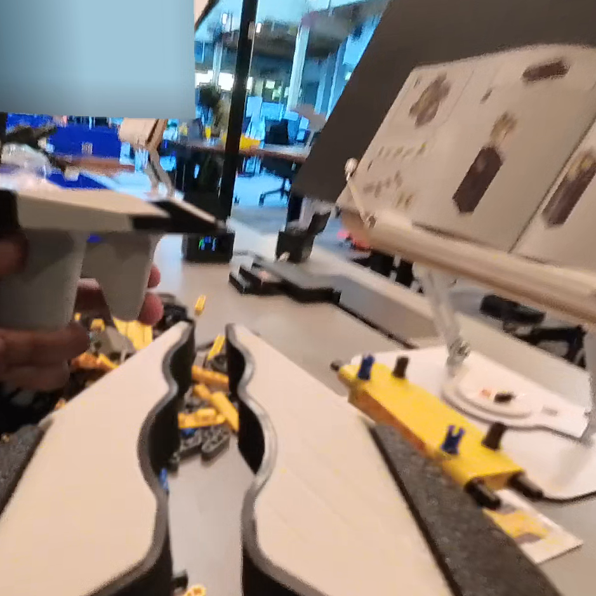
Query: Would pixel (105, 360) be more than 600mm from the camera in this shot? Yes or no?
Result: No
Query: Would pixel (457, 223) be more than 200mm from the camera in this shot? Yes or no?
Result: Yes
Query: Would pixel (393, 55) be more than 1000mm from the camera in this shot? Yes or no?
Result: No
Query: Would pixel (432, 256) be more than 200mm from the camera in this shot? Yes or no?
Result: Yes
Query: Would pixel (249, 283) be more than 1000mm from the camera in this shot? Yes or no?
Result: No
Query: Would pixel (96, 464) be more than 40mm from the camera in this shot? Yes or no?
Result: Yes
